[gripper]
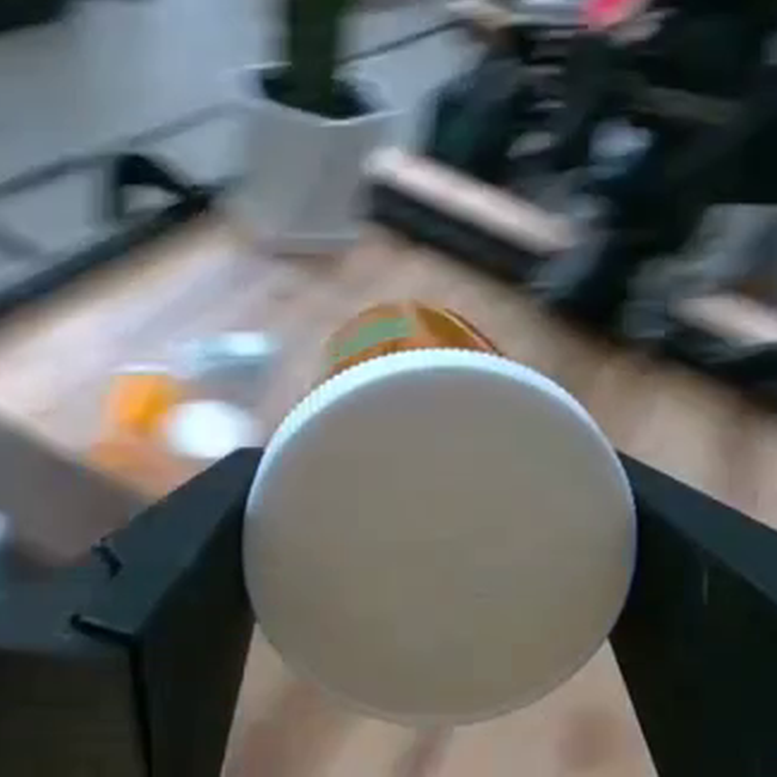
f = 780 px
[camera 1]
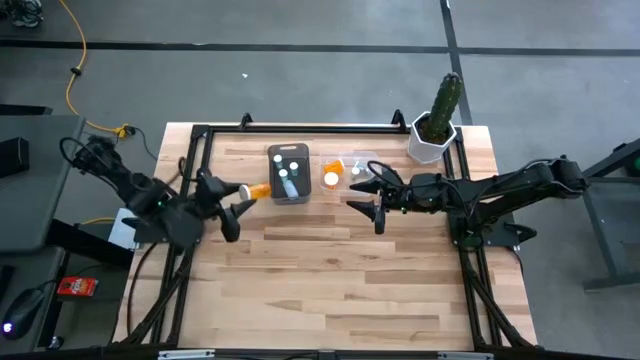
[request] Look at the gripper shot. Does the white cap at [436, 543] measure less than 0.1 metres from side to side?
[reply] yes
